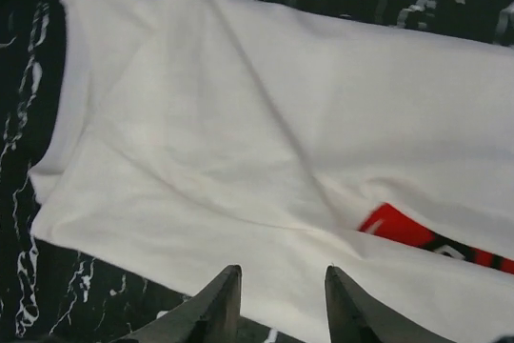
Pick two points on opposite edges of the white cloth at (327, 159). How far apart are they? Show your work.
Actual size ≈ 23.2 cm
Edges: (295, 335), (353, 23)
Size in pixels = √((353 − 295)² + (335 − 23)²) = 317 px
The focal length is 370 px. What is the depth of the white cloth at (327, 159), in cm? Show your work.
Depth = focal length × actual size ÷ size in pixels = 370 × 23.2 ÷ 317 = 27.1 cm
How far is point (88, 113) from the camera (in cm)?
32.1
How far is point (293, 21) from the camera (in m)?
0.267
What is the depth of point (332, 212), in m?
0.268
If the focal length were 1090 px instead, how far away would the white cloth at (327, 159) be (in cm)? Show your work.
Depth = focal length × actual size ÷ size in pixels = 1090 × 23.2 ÷ 317 = 79.8 cm
